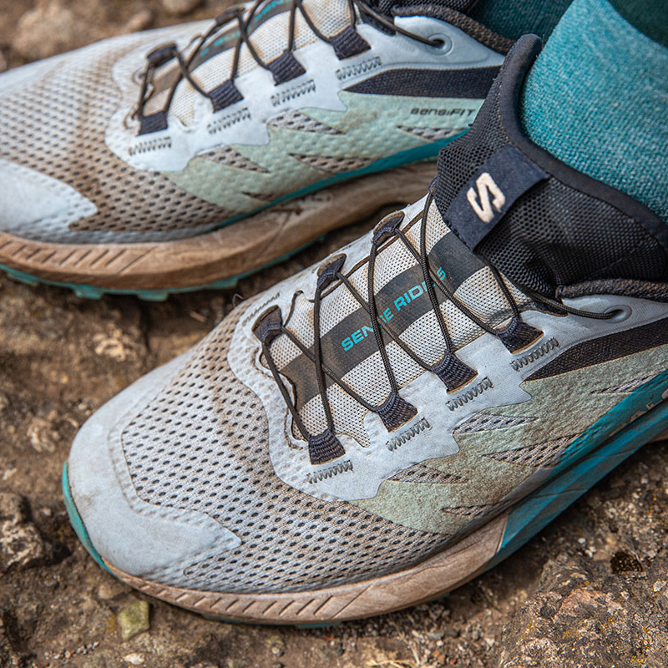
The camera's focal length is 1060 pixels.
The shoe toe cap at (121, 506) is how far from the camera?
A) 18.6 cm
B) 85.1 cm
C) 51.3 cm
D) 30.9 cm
D) 30.9 cm
